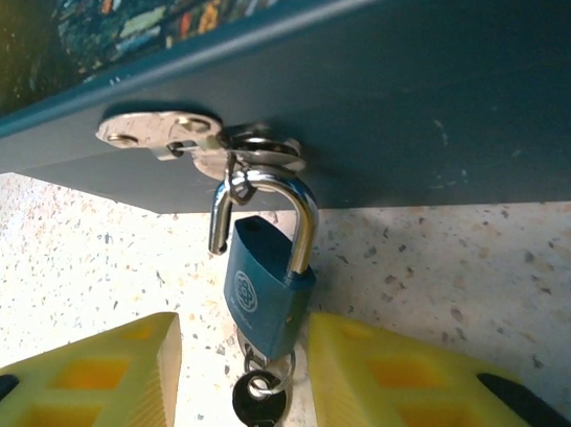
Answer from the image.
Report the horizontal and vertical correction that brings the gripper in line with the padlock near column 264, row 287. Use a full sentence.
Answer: Depth aside, aligning with the padlock near column 264, row 287 needs a move of 4 millimeters to the right and 13 millimeters up.
